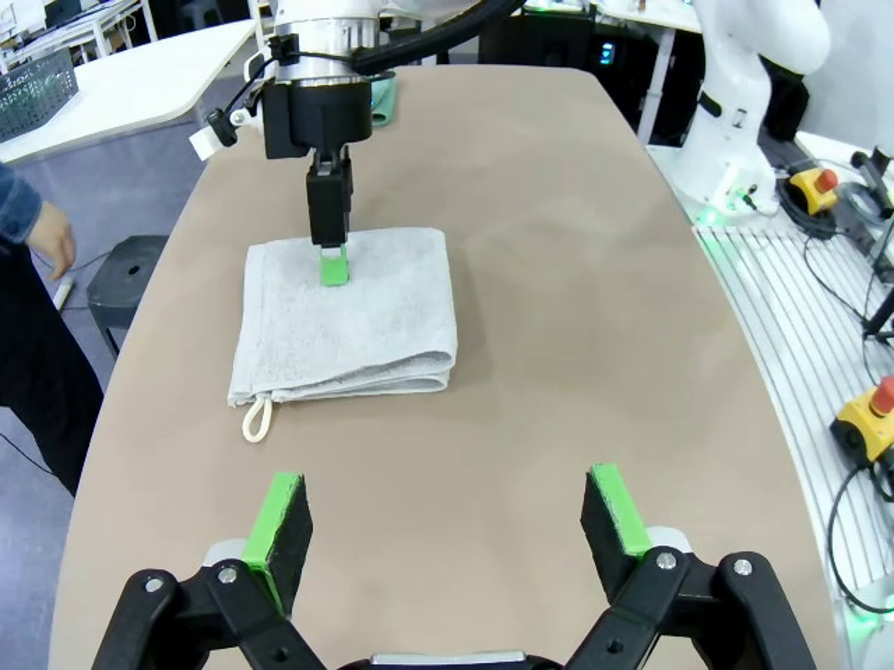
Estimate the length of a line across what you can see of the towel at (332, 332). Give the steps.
Physical span ≈ 18.9 cm
Edge pixels: (238, 344), (454, 317)
Span in pixels = √((454 − 238)² + (344 − 317)²) = 218 px
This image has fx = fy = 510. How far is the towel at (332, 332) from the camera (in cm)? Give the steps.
Depth = focal length × physical span ÷ span in pixels = 510 × 18.9 ÷ 218 = 44.2 cm
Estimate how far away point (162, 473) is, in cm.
34.6
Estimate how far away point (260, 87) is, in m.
0.35
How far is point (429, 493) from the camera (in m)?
0.34
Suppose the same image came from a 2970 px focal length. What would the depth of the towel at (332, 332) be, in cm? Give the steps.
Depth = focal length × physical span ÷ span in pixels = 2970 × 18.9 ÷ 218 = 257.5 cm
